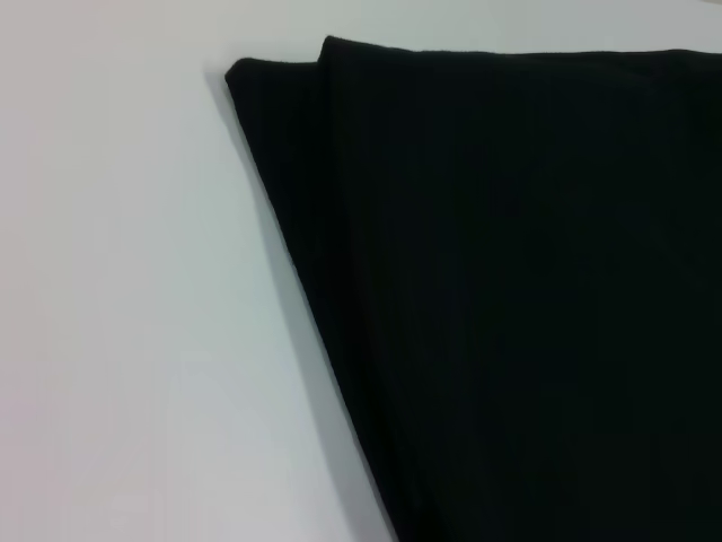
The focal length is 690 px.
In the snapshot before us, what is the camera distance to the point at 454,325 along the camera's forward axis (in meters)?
0.210

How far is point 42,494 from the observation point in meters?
0.162

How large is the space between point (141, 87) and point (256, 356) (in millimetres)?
100

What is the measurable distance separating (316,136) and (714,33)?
303 mm

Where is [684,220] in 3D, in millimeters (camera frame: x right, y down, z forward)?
(133, -22, 280)

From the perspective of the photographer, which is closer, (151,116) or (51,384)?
(51,384)

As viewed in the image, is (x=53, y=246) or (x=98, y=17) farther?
(x=98, y=17)

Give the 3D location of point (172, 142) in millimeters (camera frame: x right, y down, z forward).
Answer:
(-59, -43, 223)

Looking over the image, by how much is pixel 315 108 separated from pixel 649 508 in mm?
167

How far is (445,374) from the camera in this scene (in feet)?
0.659

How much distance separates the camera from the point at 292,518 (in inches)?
7.14

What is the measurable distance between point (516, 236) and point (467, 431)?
7.7 cm

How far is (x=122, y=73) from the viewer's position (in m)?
0.228

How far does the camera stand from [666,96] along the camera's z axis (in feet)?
1.042

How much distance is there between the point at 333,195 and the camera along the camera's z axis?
0.720 ft

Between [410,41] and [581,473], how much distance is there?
188mm

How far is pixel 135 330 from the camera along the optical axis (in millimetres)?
189

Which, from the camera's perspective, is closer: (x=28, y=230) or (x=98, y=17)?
(x=28, y=230)

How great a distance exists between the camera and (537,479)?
199mm

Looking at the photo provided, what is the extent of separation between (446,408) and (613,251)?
0.101 m

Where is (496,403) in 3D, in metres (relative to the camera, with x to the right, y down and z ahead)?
(0.043, 0.039, 0.206)
